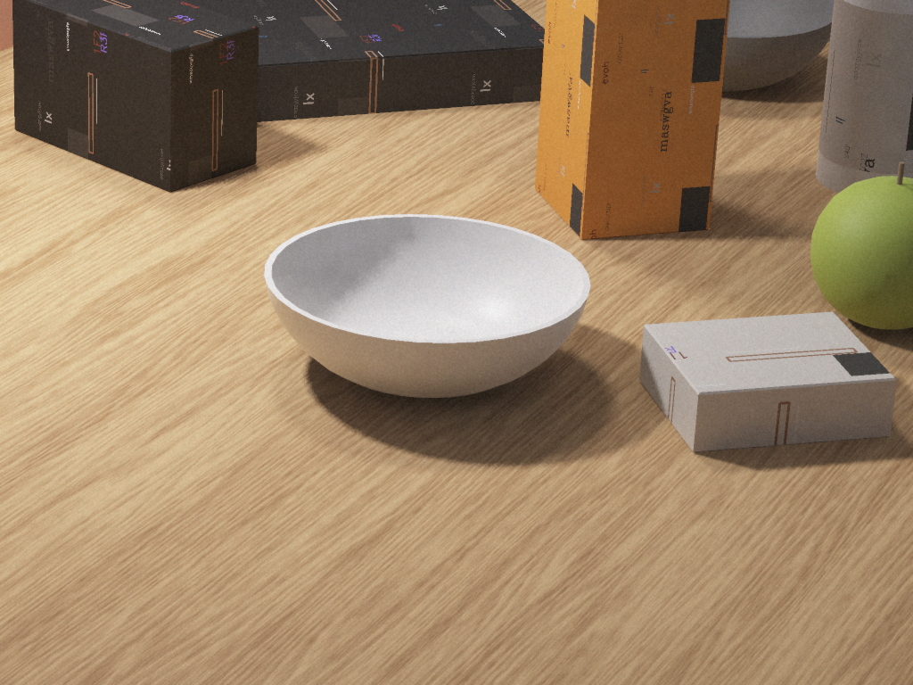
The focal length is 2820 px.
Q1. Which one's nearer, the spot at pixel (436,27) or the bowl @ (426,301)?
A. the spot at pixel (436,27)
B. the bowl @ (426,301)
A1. B. the bowl @ (426,301)

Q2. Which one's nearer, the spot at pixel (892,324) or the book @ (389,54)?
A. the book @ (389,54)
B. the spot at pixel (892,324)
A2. B. the spot at pixel (892,324)

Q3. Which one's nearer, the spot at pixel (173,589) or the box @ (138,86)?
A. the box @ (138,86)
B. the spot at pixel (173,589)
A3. B. the spot at pixel (173,589)

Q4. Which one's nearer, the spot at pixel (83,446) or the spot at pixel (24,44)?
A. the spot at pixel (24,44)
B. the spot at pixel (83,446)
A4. B. the spot at pixel (83,446)

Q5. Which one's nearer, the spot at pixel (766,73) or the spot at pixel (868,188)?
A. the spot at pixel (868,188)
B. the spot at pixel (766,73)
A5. A. the spot at pixel (868,188)

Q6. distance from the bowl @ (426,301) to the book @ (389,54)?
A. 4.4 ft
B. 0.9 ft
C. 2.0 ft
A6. B. 0.9 ft

